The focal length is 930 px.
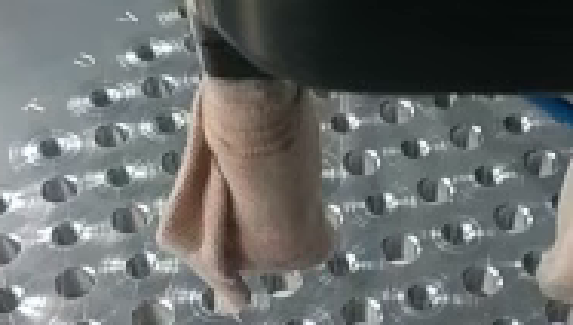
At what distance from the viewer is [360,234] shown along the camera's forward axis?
0.709ft

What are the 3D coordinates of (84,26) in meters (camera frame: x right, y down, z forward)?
(-0.056, -0.038, 0.272)

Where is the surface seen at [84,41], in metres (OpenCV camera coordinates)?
(-0.055, -0.033, 0.267)

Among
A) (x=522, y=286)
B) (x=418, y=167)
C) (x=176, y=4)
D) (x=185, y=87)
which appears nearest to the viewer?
(x=522, y=286)

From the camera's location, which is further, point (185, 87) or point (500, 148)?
point (185, 87)

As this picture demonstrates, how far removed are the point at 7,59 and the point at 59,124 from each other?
0.031 meters

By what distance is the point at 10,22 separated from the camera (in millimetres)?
274

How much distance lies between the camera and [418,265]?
0.209m

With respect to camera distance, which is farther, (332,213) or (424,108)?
(424,108)

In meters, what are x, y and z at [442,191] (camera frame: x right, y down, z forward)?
(0.038, 0.007, 0.224)

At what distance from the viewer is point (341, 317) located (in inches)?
7.93

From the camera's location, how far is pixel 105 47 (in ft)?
0.870

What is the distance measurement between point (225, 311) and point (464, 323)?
0.052 metres

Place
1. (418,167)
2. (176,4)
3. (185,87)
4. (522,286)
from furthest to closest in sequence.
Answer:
(176,4), (185,87), (418,167), (522,286)

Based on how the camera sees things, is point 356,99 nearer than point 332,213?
No

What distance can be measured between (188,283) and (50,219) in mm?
39

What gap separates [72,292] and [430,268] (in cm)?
7.9

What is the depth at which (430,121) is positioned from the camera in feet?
0.786

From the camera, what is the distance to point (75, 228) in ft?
0.732

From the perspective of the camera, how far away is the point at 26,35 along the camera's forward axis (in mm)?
270

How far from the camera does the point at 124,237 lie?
8.67 inches

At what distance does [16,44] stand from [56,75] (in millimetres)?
18

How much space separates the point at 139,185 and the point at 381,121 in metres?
0.063
